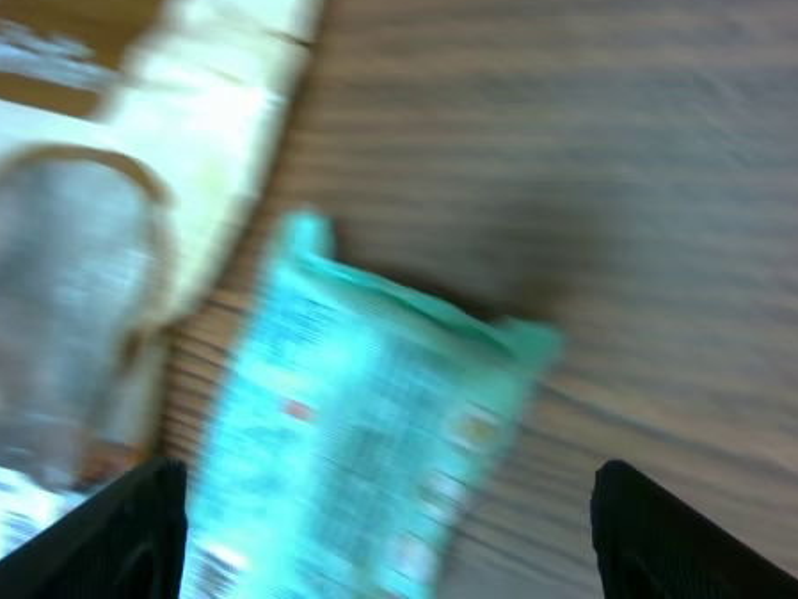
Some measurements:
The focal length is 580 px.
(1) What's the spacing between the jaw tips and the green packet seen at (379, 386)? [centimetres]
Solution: 5.0
